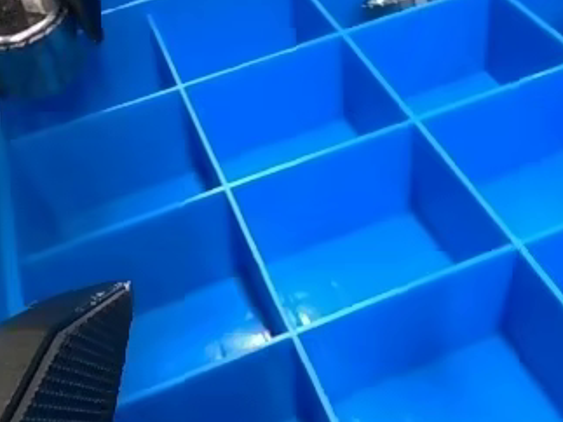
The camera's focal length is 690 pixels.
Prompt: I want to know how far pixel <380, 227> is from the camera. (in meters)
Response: Roughly 0.204 meters.

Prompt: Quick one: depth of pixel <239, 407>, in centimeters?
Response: Looks like 15.8 centimeters.

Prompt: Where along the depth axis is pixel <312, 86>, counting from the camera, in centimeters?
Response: 21.8 centimeters, roughly.

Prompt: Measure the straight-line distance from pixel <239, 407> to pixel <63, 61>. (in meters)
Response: About 0.111 meters.

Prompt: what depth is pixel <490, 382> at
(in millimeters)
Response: It's 170 millimeters away.

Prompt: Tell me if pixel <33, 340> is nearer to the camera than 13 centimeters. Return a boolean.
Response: true

